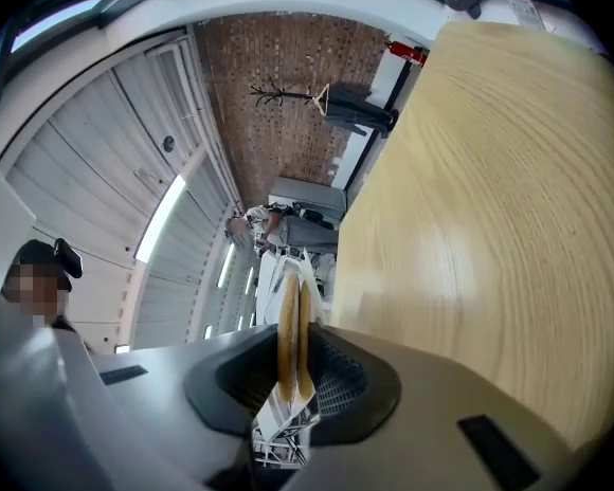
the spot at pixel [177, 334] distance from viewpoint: 2.43 m
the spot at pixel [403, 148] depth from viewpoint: 0.23 m
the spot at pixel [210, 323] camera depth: 3.58 m
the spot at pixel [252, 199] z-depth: 4.10 m
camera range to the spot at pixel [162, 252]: 2.00 m
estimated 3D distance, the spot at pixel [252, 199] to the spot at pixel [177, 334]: 3.72 m
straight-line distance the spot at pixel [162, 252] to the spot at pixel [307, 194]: 2.80 m
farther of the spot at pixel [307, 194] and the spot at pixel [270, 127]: The spot at pixel [307, 194]
